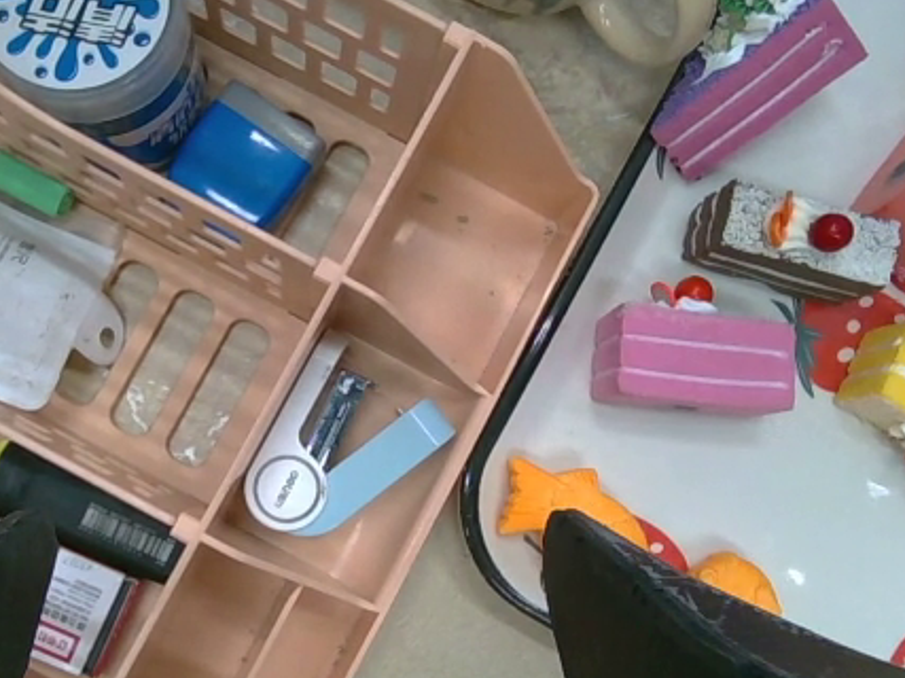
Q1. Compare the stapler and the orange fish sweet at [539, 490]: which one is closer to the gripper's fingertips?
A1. the stapler

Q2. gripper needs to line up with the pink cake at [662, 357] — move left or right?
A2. right

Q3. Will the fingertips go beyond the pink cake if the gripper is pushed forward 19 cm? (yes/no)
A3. yes

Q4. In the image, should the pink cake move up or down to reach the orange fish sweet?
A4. down

